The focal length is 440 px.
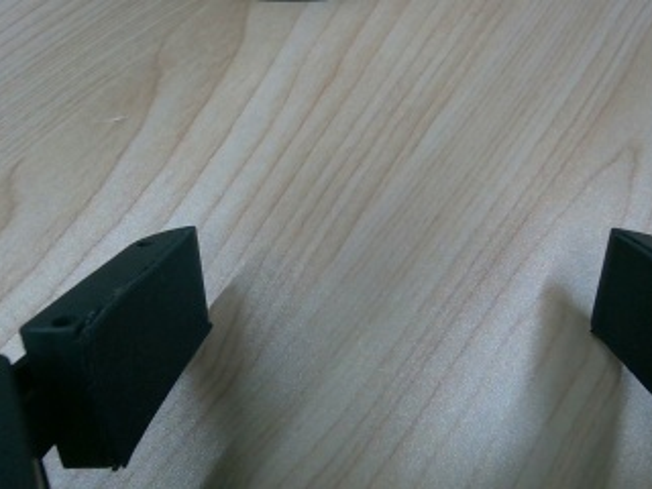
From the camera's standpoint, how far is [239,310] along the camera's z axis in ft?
0.339

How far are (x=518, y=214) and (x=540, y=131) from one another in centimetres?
2.8

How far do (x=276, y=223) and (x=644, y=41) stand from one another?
5.04 inches

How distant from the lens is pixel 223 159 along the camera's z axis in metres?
0.121

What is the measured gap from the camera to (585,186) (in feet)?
0.360

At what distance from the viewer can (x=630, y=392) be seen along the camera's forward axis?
0.290ft

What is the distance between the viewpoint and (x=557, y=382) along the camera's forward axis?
0.091m

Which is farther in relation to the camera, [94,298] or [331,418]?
[331,418]

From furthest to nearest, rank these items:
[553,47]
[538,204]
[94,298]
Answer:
[553,47]
[538,204]
[94,298]

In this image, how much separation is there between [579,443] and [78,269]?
0.119 metres

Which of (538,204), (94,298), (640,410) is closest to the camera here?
(94,298)

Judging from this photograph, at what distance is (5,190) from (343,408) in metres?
0.104

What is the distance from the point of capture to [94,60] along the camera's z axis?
0.141 metres

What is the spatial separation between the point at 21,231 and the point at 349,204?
0.270 feet

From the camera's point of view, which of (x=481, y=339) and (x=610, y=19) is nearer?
(x=481, y=339)

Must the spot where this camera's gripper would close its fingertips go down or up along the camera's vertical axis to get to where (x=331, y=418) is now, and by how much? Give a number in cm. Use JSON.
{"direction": "down", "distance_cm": 2.9}

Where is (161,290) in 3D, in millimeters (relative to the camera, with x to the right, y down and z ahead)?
(-27, 8, 77)

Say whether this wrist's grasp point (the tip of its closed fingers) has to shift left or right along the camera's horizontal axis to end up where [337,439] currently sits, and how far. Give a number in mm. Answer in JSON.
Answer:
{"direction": "left", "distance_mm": 17}

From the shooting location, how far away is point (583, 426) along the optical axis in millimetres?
86

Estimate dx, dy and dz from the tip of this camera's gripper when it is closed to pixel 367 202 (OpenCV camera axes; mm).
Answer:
(-9, -18, 0)

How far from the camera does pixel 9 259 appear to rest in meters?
0.114

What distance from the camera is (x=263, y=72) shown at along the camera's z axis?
13.4 centimetres

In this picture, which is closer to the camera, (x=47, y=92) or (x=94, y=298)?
(x=94, y=298)

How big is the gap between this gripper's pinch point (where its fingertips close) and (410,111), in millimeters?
47

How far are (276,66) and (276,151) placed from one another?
0.103ft

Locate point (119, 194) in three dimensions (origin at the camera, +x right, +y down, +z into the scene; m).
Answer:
(-0.053, -0.013, 0.119)

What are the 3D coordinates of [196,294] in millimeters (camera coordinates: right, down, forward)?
(-25, 10, 88)
